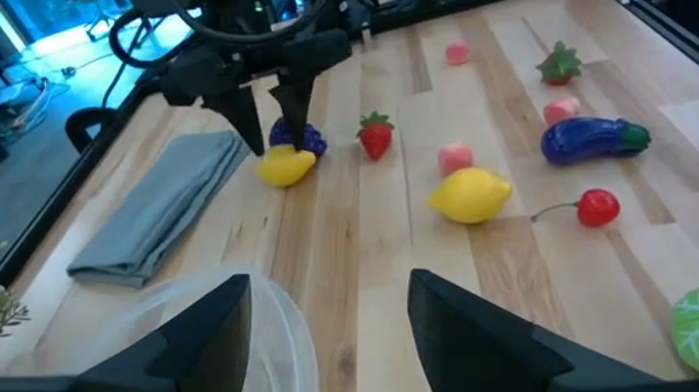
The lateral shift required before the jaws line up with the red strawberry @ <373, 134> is 77 millimetres right.
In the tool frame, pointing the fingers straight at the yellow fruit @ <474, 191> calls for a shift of 132 millimetres right and 43 millimetres down.
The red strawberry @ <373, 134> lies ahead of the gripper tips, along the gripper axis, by 354 millimetres.
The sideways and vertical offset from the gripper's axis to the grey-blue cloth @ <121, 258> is 172 millimetres left and 131 millimetres down.
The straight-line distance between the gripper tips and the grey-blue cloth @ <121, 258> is 362 millimetres.
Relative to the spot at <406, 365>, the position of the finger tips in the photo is higher.
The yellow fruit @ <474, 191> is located 265 millimetres from the end effector's fingertips.
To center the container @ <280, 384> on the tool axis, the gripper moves 15 millimetres left and 159 millimetres down.
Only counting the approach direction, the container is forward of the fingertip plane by 149 millimetres.
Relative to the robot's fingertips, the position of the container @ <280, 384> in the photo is lower.
